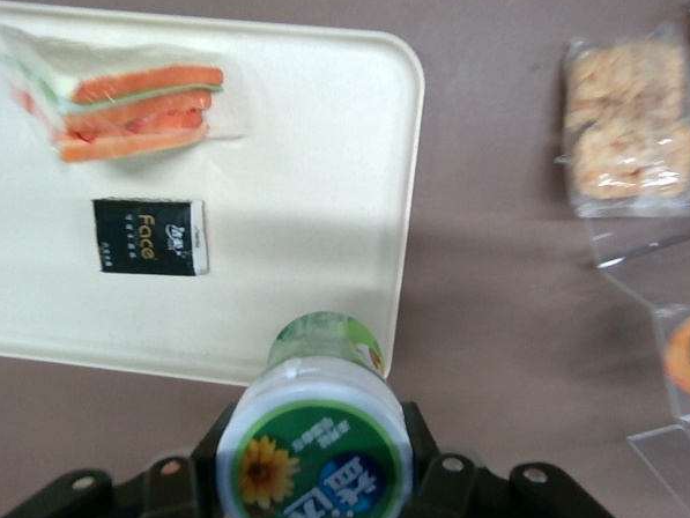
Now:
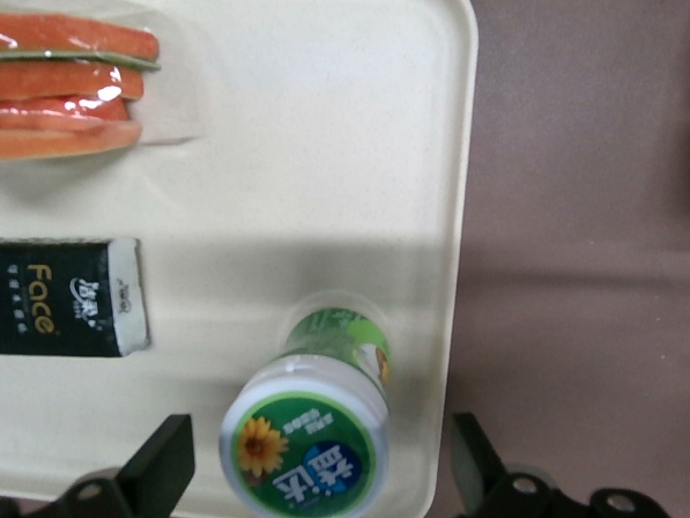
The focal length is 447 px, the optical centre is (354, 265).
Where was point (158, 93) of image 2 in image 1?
[221, 105]
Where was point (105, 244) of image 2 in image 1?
[188, 203]
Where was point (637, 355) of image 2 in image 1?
[518, 285]
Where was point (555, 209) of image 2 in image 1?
[470, 192]
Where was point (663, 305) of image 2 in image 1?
[534, 254]
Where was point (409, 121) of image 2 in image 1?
[381, 133]
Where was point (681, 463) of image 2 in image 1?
[542, 353]
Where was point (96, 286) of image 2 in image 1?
[182, 229]
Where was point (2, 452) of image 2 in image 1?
[102, 342]
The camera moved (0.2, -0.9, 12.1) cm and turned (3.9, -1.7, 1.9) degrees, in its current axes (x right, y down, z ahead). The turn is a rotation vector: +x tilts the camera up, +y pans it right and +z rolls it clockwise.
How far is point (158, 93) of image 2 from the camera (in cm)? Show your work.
Match in image 1: (221, 105)
Lens distortion: small
Without the rotation = (221, 105) rotated by (-3.9, 1.7, -1.9) degrees = (233, 144)
Disparity in x = 233 − 158 = 75 px
Pixels from centre = 233 − 354 = -121 px
Depth = (focal length × move right − pixels from centre × move ahead) ÷ disparity = (447 × 0.2 − (-121) × 12.1) ÷ 75 = (89.4 − (-1464.1)) ÷ 75 = 1553.5 ÷ 75 = 20.7 cm
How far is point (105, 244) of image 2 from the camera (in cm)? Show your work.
Match in image 1: (188, 203)
Lens distortion: small
Without the rotation = (188, 203) rotated by (-3.9, 1.7, -1.9) degrees = (203, 239)
Disparity in x = 203 − 105 = 98 px
Pixels from centre = 203 − 354 = -151 px
Depth = (focal length × move right − pixels from centre × move ahead) ÷ disparity = (447 × 0.2 − (-151) × 12.1) ÷ 98 = (89.4 − (-1827.1)) ÷ 98 = 1916.5 ÷ 98 = 19.6 cm
